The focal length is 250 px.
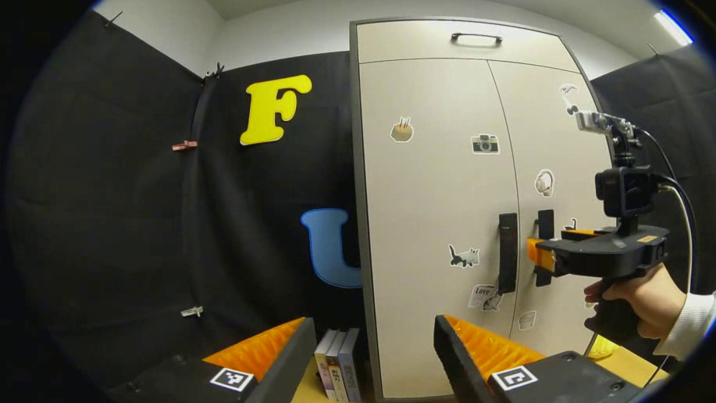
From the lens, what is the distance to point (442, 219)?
1.268ft

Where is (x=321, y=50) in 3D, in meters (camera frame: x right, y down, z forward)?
(-0.181, -0.790, 0.952)

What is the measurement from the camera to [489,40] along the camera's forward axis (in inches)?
15.24

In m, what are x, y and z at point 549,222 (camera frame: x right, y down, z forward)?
(0.312, 0.038, 0.322)

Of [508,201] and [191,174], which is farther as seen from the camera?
[191,174]

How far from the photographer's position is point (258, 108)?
35.03 inches

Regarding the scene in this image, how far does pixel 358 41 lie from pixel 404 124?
25.2cm

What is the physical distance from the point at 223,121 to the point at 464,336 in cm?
109.6

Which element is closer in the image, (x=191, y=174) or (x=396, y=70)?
(x=396, y=70)

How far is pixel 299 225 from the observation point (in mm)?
861

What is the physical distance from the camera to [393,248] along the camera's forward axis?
397 millimetres

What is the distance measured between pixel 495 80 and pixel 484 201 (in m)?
0.276

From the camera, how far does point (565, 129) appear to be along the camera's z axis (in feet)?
1.147

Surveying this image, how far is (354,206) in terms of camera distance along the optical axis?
2.776 feet

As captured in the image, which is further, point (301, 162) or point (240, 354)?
point (301, 162)

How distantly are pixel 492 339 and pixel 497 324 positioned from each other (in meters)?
0.373

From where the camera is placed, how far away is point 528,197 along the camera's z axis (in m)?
0.361
